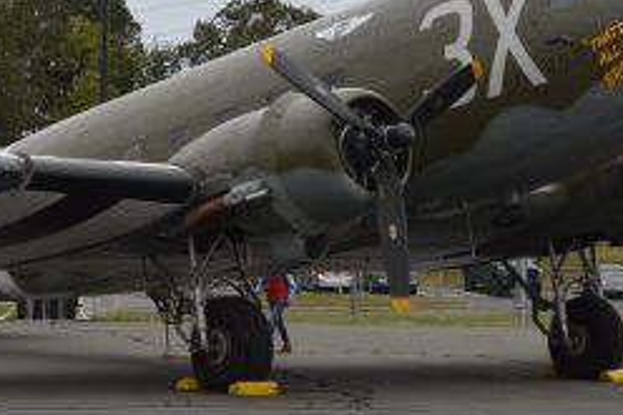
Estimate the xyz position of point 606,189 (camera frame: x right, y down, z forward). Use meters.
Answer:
(3.64, -0.21, 19.61)

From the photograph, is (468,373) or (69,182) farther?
(468,373)

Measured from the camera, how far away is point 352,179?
1596cm

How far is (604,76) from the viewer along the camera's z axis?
16177 millimetres

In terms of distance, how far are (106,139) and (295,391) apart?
4.65 meters

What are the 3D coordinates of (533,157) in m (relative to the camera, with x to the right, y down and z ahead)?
(2.37, -0.53, 16.97)

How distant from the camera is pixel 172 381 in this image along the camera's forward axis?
19.6 metres

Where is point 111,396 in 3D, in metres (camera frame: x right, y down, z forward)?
(-2.14, 2.01, 17.38)

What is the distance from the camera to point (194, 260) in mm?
17410

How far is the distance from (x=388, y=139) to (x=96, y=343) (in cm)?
1288

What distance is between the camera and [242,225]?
1663 centimetres

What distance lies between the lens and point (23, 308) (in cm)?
3779

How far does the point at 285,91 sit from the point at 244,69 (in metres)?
1.07

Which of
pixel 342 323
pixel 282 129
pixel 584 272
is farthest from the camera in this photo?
pixel 342 323

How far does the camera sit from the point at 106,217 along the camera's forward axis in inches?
693

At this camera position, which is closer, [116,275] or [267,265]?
[267,265]

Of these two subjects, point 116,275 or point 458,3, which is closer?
point 458,3

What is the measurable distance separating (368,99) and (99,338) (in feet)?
46.5

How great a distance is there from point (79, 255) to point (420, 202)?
4.32m

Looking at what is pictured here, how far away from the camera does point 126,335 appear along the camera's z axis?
1198 inches

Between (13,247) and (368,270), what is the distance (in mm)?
5061

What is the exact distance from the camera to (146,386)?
18774mm

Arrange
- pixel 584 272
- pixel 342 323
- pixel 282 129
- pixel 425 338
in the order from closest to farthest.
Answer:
1. pixel 282 129
2. pixel 584 272
3. pixel 425 338
4. pixel 342 323
